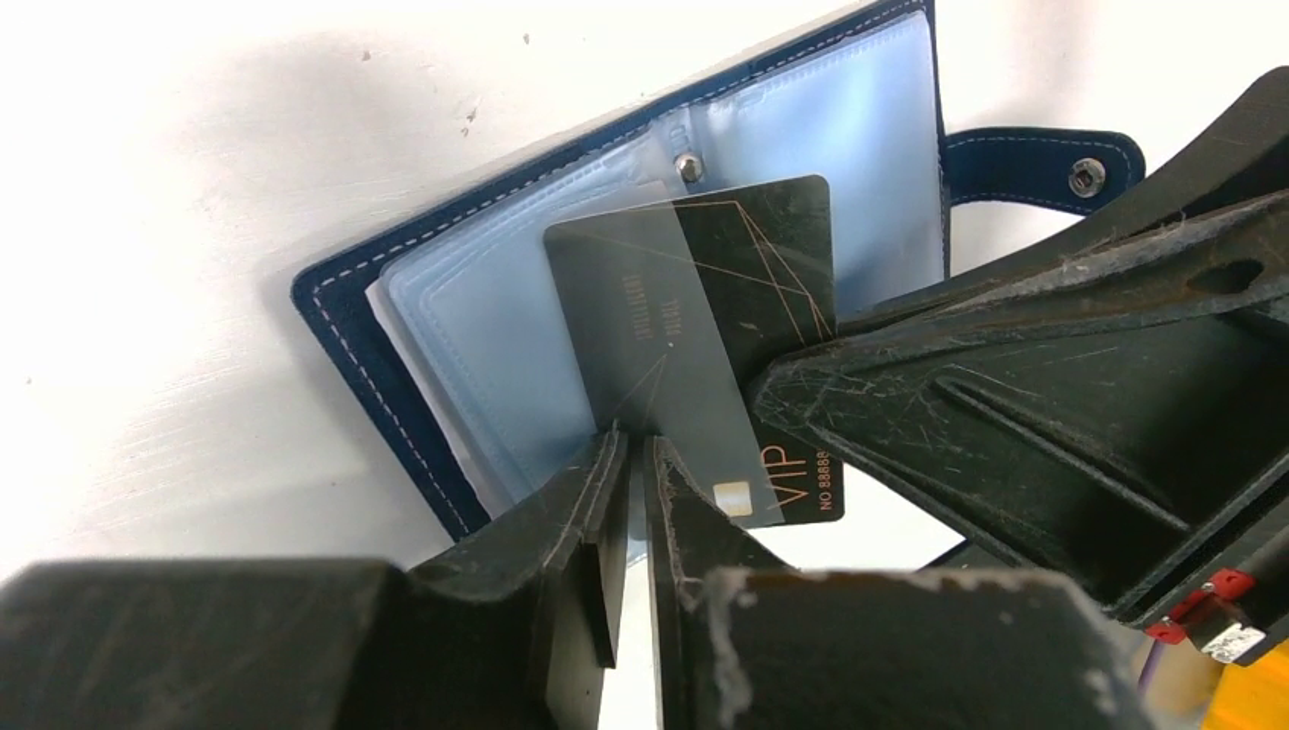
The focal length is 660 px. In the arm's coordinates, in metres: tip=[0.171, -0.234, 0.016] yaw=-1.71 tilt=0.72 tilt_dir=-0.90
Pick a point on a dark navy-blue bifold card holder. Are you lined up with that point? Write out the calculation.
Dark navy-blue bifold card holder: at (427, 304)
Spot straight below the gripper: (608, 425)
Offset right in the picture ≈ -0.040 m
Offset up in the picture ≈ 0.038 m
Picture right, in the arm's axes = (cos(yaw), sin(yaw)) = (cos(-1.71), sin(-1.71)) = (-0.139, -0.990)
Picture up, in the arm's axes = (-sin(yaw), cos(yaw)) = (0.990, -0.139)
Move = offset right × picture right + offset up × picture up = -0.040 × (-0.139, -0.990) + 0.038 × (0.990, -0.139) = (0.043, 0.034) m
Goal = tip + move = (0.171, -0.234) + (0.043, 0.034) = (0.214, -0.200) m
Length of the move = √(0.043² + 0.034²) = 0.055 m
Lined up (within 0.02 m)? 0.055 ≥ 0.02, so no
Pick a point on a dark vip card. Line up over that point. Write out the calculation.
Dark vip card: at (690, 274)
Spot straight below the gripper: (608, 425)
Offset right in the picture ≈ 0.010 m
Offset up in the picture ≈ 0.040 m
Picture right, in the arm's axes = (cos(yaw), sin(yaw)) = (cos(-1.71), sin(-1.71)) = (-0.139, -0.990)
Picture up, in the arm's axes = (-sin(yaw), cos(yaw)) = (0.990, -0.139)
Move = offset right × picture right + offset up × picture up = 0.010 × (-0.139, -0.990) + 0.040 × (0.990, -0.139) = (0.038, -0.015) m
Goal = tip + move = (0.171, -0.234) + (0.038, -0.015) = (0.209, -0.249) m
Length of the move = √(0.038² + (-0.015)²) = 0.041 m
Lined up to begin with (within 0.02 m)? 0.041 ≥ 0.02, so no
